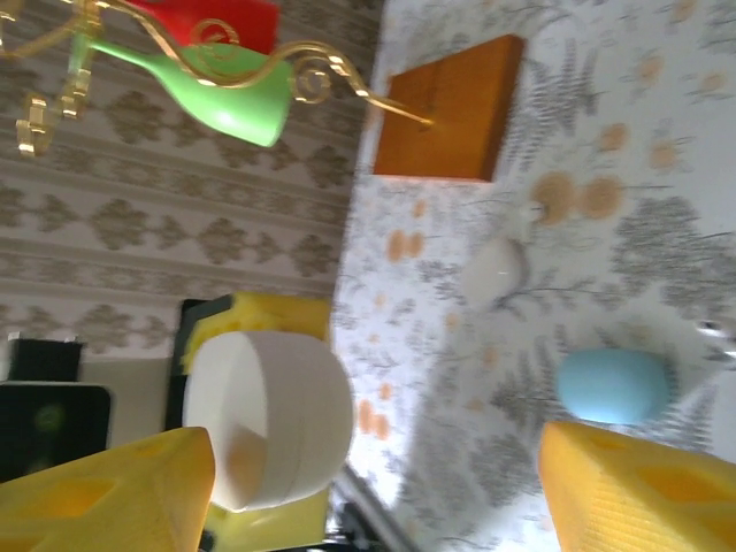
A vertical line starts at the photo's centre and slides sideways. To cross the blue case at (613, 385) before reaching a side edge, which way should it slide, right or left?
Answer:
right
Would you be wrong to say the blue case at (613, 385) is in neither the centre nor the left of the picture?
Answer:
no
